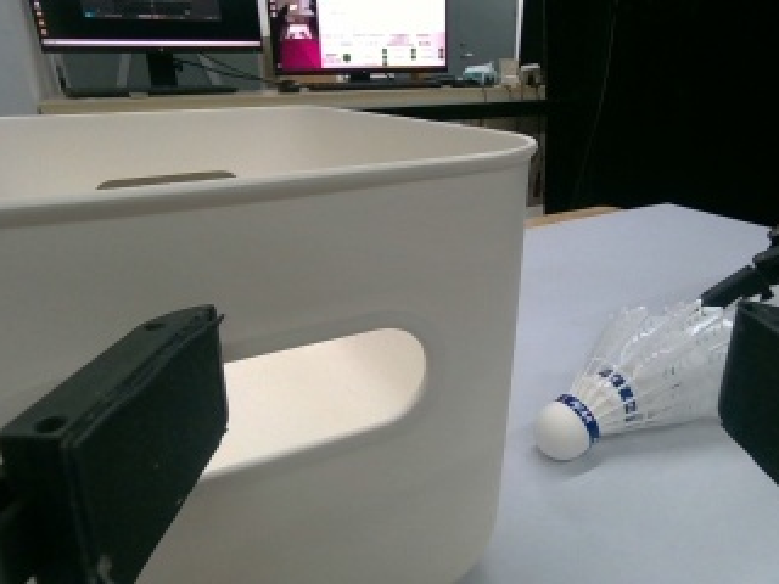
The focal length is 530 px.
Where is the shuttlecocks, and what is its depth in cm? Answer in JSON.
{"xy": [631, 375], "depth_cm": 24.6}
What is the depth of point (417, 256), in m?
0.12
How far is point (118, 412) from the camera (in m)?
0.06
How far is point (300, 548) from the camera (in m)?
0.13
